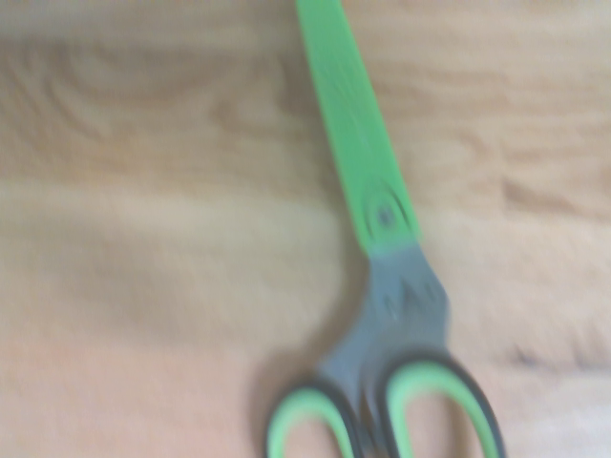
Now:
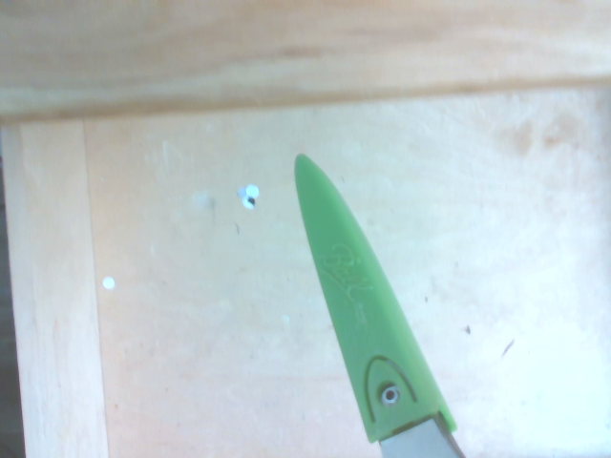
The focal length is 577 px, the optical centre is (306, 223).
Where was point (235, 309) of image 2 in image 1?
out of view
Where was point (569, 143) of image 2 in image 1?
out of view
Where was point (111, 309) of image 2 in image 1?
out of view
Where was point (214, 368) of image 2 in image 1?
out of view
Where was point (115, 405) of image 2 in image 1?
out of view
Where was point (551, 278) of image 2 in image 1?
out of view
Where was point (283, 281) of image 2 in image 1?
out of view
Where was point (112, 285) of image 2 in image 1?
out of view
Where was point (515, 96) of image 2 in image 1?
out of view
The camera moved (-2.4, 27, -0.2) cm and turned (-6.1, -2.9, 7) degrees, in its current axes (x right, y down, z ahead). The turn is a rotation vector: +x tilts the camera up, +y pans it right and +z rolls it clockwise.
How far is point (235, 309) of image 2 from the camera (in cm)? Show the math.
Same point in image 1: out of view, so can't triangulate
Depth: about 41.5 cm
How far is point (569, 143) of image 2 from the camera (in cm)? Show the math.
Same point in image 1: out of view, so can't triangulate
Depth: about 40.5 cm
